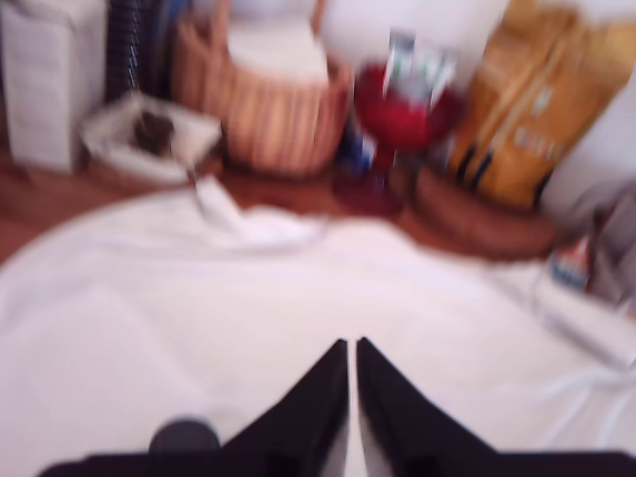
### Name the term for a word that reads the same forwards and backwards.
A word that reads the same forwards and backwards is called a palindrome.

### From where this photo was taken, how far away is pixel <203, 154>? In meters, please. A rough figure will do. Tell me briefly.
0.50 metres or so.

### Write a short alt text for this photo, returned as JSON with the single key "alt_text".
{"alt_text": "Blurry view past black gripper fingers of a white cloth, with assorted items behind it"}

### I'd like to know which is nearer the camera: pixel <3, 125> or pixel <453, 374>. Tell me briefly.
That's pixel <453, 374>.

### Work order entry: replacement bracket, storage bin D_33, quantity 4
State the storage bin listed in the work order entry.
The storage bin listed is D_33.

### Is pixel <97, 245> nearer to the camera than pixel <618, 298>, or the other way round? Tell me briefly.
Pixel <97, 245>, by the look of it.

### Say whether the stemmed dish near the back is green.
No, the stemmed dish is red.

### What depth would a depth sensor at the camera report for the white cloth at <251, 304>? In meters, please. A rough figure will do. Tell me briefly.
It's about 0.41 metres away.

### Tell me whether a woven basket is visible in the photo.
Yes, there is one.

